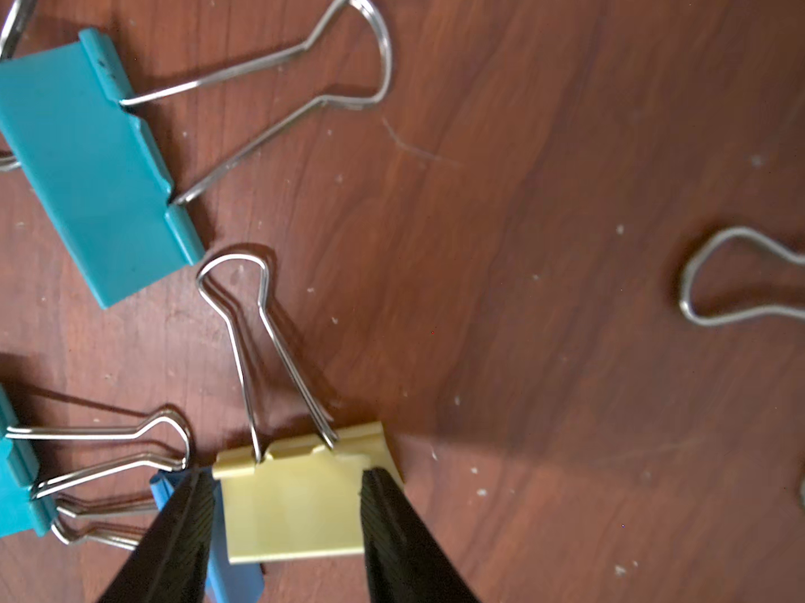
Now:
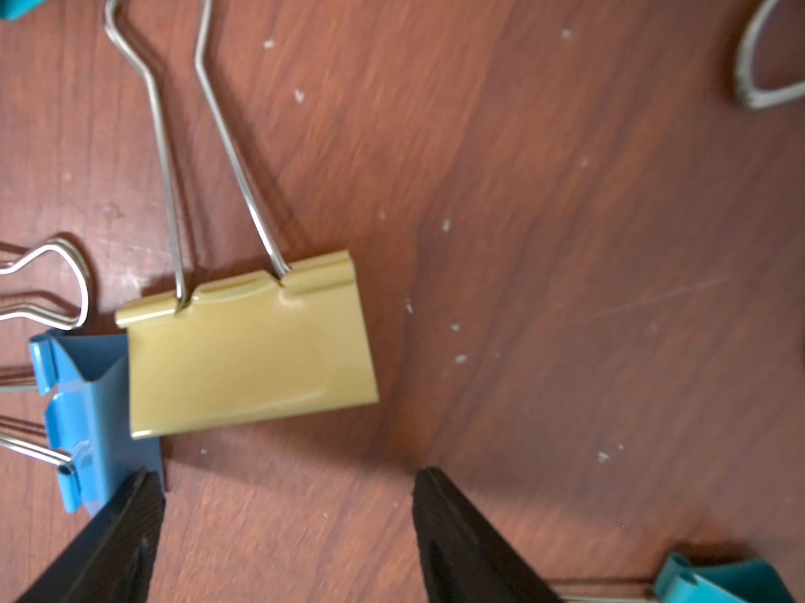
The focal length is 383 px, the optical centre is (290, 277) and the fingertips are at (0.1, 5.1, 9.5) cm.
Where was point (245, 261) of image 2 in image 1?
[302, 417]
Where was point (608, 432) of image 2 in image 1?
[621, 551]
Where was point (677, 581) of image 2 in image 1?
out of view
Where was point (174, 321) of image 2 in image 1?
[254, 476]
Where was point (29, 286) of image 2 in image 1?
[146, 438]
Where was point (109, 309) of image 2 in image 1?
[204, 450]
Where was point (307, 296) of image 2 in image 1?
[351, 454]
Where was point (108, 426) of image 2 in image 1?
[213, 550]
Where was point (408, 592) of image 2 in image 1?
out of view
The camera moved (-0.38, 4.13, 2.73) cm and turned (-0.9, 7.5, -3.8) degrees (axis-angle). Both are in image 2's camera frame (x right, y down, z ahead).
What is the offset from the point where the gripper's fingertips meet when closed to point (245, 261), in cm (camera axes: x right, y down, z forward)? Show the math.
Match in image 1: (302, 417)
Lens distortion: small, but non-square pixels can throw off triangulation
Depth by eye ≈ 8.4 cm
Right of the camera = (x − centre x) × depth / focal length = (245 − 290) × 8.4 / 383 = -1.0 cm
Down from the camera = (y − centre y) × depth / focal length = (261 − 277) × 8.4 / 383 = -0.4 cm
Offset = (right, down, depth) − fingertips = (-1.0, -0.4, 8.4) − (0.1, 5.1, 9.5) = (-1.1, -5.5, -1.1) cm
Between the fingers? no
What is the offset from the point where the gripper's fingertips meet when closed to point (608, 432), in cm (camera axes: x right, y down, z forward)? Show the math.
Match in image 1: (621, 551)
Lens distortion: small, but non-square pixels can throw off triangulation
Depth by eye ≈ 9.3 cm
Right of the camera ≈ 7.8 cm
Down from the camera ≈ 3.5 cm
Offset = (right, down, depth) − fingertips = (7.8, 3.5, 9.3) − (0.1, 5.1, 9.5) = (7.7, -1.6, -0.2) cm
Between the fingers? no
